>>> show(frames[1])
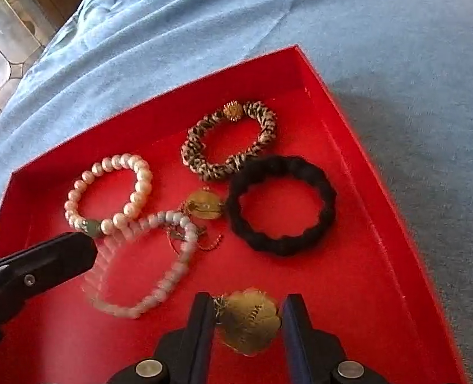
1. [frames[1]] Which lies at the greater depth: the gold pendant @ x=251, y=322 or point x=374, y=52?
Point x=374, y=52.
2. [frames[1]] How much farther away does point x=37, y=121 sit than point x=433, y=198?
18.3 cm.
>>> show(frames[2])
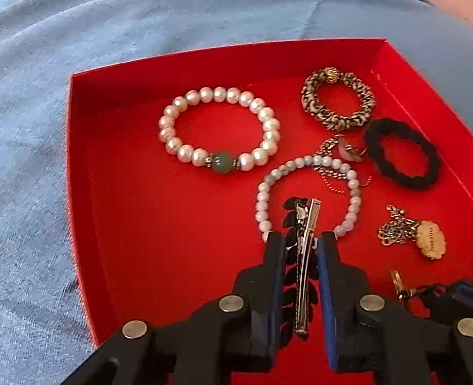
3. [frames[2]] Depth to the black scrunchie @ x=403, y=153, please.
19.0 cm.
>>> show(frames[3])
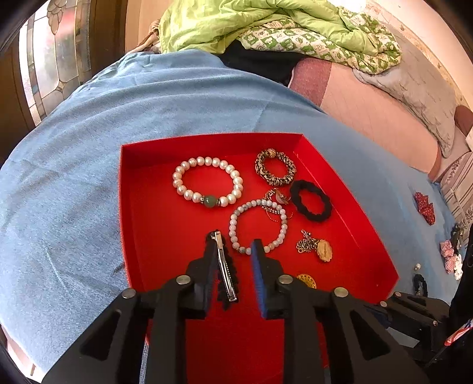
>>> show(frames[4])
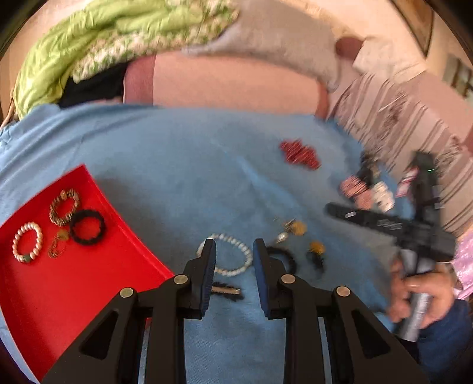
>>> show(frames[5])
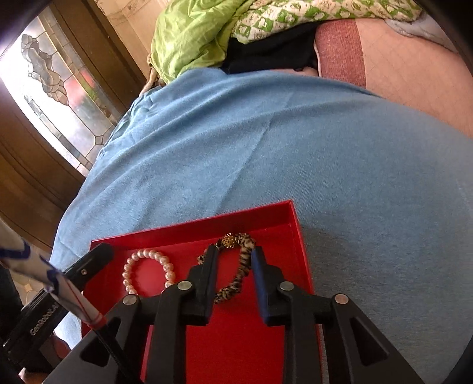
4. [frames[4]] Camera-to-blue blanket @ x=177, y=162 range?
30.3 cm.
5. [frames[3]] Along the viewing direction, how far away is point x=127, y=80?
29.6 cm.
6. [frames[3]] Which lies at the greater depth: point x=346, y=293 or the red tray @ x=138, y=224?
The red tray @ x=138, y=224.
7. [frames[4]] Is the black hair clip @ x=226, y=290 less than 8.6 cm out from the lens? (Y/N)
N.
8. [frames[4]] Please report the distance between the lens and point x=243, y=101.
54.3 cm.
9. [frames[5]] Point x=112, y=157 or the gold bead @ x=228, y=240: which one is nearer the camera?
The gold bead @ x=228, y=240.
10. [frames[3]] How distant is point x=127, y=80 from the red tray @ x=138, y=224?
35.7 cm.
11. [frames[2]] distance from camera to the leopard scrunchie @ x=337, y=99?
21.0 cm.
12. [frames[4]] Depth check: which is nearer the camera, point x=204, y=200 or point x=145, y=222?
Point x=145, y=222.
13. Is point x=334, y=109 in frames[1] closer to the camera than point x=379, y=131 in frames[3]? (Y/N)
Y.
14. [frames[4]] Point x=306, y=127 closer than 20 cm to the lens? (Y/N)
N.
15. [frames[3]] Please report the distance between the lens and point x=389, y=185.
30.8 cm.
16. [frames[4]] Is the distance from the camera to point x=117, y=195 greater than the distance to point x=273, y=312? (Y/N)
Y.
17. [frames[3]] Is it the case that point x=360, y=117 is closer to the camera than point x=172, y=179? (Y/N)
N.
